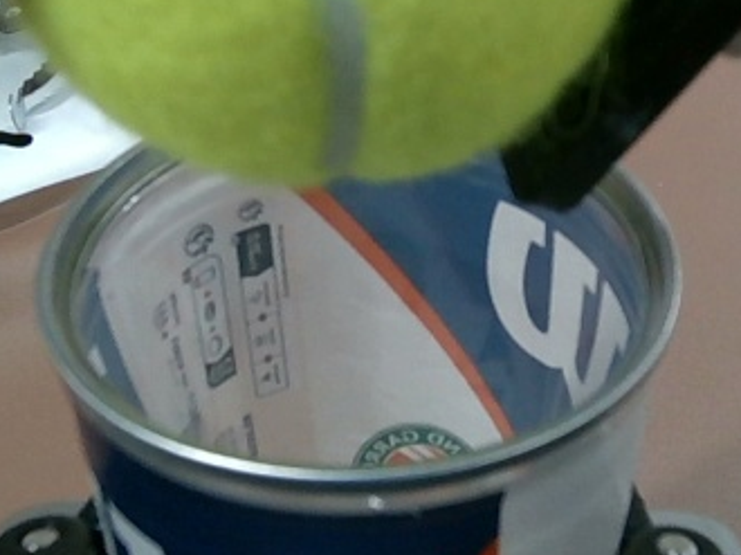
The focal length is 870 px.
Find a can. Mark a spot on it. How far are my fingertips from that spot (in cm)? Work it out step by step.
Where the fingertips would meet: at (381, 489), depth ≈ 16.4 cm
Can: at (355, 396), depth ≈ 16.9 cm
Ahead = object depth - fingertip depth = 16.9 - 16.4 = 0.5 cm
Right of the fingertips ≈ -0.5 cm
Down from the fingertips ≈ -1.6 cm
Distance = √(ahead² + right² + down²) = √(0.5² + (-0.5)² + (-1.6)²) = 1.7 cm
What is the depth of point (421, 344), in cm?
16.4
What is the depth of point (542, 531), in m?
0.10
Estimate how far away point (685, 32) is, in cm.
10.1
